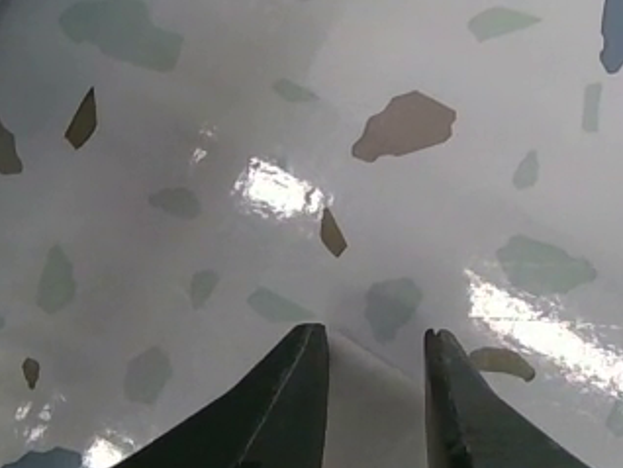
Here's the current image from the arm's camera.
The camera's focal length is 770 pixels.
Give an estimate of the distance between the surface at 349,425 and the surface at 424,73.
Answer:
3.0 inches
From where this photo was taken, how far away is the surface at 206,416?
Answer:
4.0 inches
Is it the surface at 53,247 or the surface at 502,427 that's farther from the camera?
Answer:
the surface at 53,247
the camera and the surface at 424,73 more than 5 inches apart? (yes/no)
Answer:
yes
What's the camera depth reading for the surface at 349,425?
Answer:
6.3 inches
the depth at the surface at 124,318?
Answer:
6.6 inches
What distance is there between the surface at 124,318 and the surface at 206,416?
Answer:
2.8 inches
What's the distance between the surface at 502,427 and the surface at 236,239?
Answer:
3.4 inches
